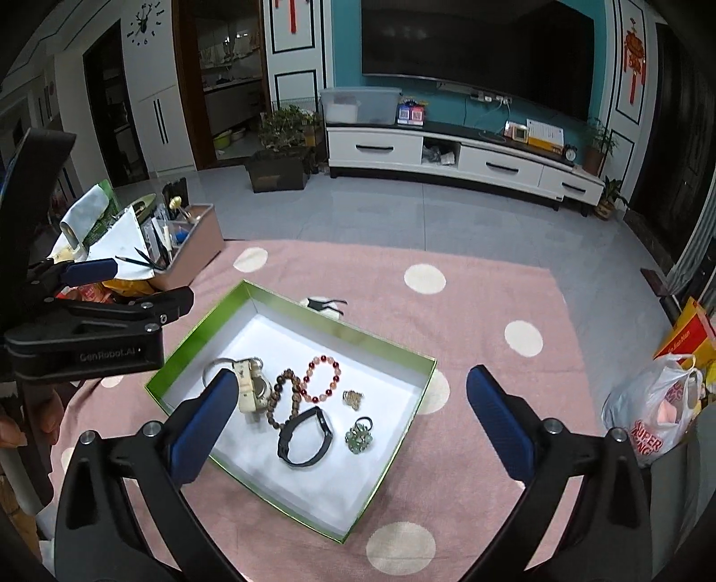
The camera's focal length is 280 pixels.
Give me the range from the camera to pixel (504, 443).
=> 0.073 metres
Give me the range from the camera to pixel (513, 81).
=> 1.195 metres
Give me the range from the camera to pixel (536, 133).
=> 1.418 metres
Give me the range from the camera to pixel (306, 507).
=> 0.223 metres
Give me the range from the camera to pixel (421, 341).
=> 0.375 metres
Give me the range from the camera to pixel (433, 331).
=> 0.386 metres
